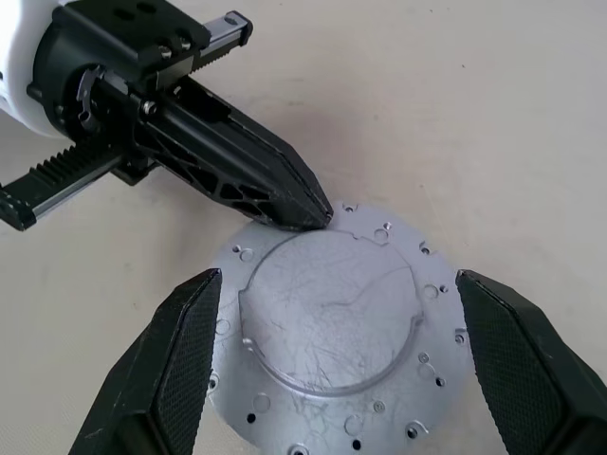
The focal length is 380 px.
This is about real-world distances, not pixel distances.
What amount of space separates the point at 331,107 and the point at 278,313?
0.13 m

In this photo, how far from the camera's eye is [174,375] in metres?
0.07

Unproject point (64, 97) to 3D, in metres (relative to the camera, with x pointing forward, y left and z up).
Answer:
(0.121, 0.077, 0.042)

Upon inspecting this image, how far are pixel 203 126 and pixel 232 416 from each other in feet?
0.31

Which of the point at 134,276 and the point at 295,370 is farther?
the point at 134,276

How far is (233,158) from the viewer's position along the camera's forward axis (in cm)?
12.5

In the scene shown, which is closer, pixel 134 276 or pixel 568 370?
pixel 568 370

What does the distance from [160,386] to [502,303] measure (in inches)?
2.79

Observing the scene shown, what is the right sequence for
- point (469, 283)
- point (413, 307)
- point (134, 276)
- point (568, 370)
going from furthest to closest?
point (134, 276)
point (413, 307)
point (469, 283)
point (568, 370)

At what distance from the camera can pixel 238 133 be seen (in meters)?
0.13

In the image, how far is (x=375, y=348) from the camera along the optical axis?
11.8cm

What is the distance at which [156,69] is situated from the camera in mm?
115

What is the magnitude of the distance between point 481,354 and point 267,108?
0.17m

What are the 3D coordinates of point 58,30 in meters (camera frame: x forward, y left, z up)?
(0.115, 0.075, 0.061)

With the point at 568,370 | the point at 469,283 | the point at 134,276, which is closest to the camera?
the point at 568,370

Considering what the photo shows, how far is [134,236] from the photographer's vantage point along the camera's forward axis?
176 mm

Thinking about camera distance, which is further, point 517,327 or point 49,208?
point 49,208

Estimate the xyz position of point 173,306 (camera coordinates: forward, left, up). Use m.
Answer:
(0.079, 0.027, -0.017)

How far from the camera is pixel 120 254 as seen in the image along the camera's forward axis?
0.17 metres

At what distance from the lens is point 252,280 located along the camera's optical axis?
132 mm

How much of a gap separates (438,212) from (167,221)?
127 millimetres

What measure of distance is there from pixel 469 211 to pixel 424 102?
0.08 metres

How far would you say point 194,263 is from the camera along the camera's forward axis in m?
0.17
